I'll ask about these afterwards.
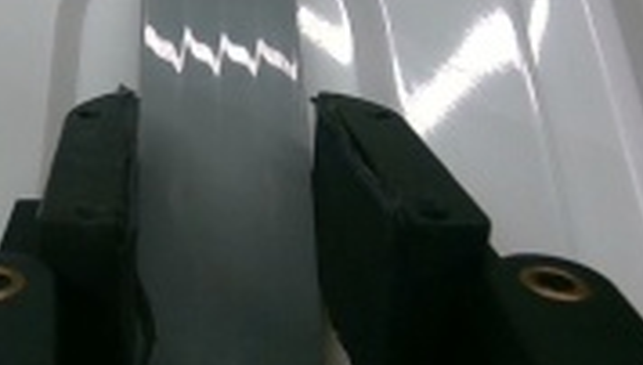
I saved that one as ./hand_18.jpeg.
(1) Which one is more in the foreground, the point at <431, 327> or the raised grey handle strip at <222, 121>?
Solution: That would be the point at <431, 327>.
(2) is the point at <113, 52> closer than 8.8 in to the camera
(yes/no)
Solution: yes
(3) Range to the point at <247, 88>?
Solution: Estimated at 4.6 in.
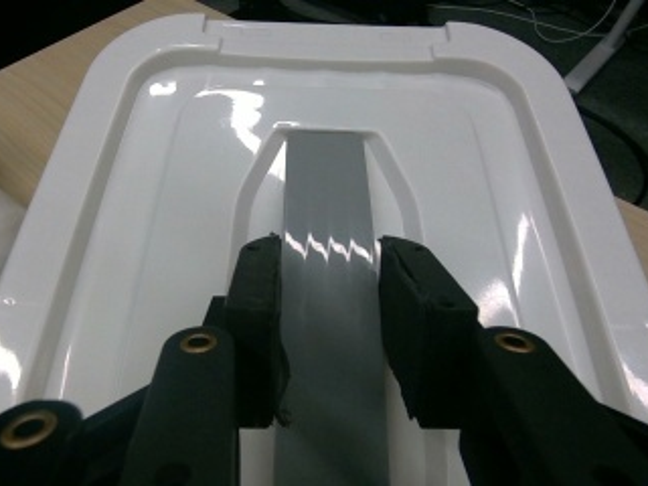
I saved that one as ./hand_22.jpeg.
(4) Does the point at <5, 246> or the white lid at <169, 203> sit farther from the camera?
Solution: The point at <5, 246> lies farther out.
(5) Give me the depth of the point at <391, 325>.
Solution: Roughly 3.7 in.
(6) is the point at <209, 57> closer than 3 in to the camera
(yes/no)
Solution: no
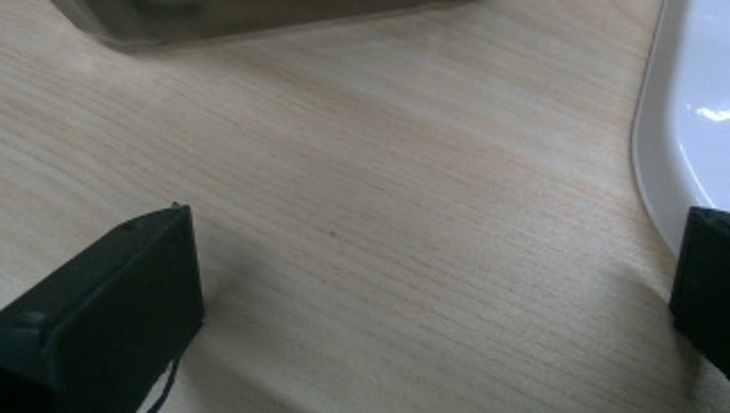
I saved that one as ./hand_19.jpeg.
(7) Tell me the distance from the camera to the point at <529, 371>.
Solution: Looks like 3.6 in.
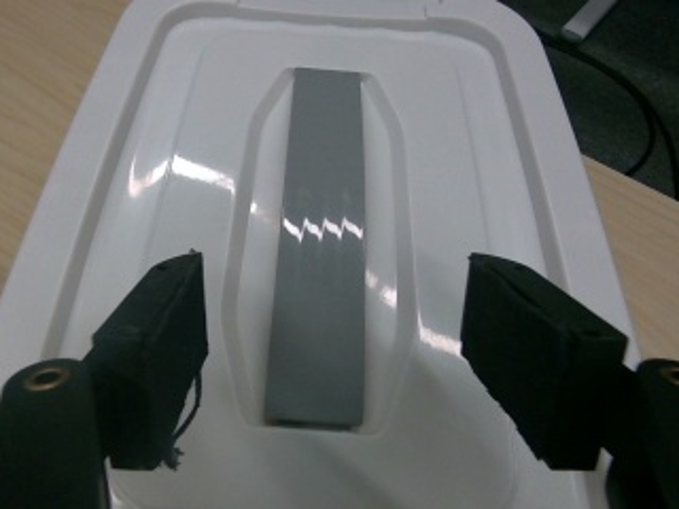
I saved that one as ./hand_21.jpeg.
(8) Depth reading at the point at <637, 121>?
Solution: It's 51.2 in away.
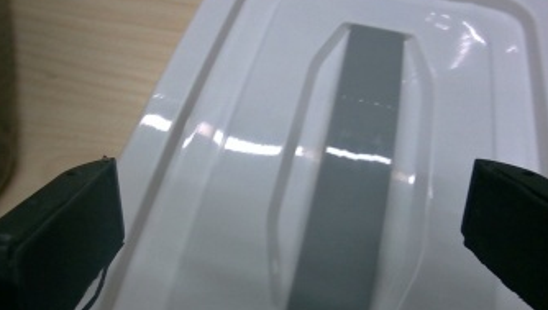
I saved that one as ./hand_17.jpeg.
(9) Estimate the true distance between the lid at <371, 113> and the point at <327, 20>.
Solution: They're about 2.3 in apart.
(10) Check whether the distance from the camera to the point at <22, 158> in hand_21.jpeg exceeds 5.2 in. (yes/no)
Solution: yes
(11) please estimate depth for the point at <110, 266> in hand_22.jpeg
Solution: I'd say 5.4 in.
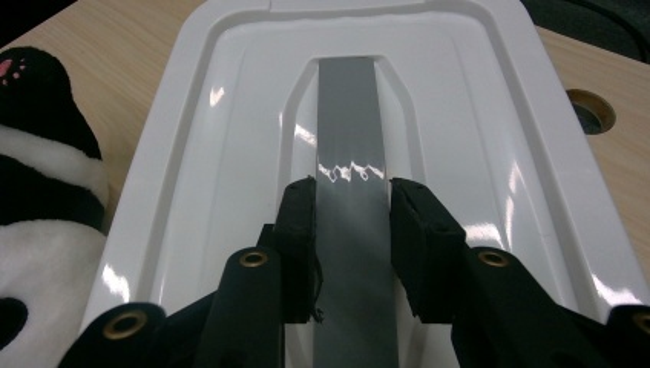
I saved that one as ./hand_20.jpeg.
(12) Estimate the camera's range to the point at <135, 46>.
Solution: About 14.4 in.
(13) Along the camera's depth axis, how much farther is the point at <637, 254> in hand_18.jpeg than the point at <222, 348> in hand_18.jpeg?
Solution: Roughly 1.0 in.
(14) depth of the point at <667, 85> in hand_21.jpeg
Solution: Around 54.4 in.
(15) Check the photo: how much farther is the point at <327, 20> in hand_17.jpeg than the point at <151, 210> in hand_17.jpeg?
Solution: Something like 1.7 in.
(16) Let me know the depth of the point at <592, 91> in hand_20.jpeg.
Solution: That's 11.7 in.
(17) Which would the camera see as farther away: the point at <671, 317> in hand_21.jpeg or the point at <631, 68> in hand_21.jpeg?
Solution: The farther one is the point at <631, 68> in hand_21.jpeg.
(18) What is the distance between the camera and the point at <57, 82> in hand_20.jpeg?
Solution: The depth is 8.1 in.
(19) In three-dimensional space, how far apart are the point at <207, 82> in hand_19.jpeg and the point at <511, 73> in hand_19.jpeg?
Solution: It comes to 3.0 in.
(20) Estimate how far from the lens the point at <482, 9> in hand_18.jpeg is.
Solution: The depth is 5.4 in.
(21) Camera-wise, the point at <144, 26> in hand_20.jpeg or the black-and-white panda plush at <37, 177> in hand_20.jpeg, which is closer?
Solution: The black-and-white panda plush at <37, 177> in hand_20.jpeg sits closer.
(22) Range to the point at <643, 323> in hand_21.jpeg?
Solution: Maybe 11.4 in.
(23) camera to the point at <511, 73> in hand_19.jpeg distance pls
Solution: I'd say 4.8 in.
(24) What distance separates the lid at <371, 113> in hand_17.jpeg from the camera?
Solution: 6.2 in from the camera.
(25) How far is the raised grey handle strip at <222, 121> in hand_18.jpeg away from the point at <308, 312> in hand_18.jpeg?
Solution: Close to 1.2 in.
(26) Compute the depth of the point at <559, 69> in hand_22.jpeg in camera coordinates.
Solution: Somewhere near 63.1 in.
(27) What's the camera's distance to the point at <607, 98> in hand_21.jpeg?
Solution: Around 52.5 in.
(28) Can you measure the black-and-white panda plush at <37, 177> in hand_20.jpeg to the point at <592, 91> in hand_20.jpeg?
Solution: Around 16.8 in, point to point.
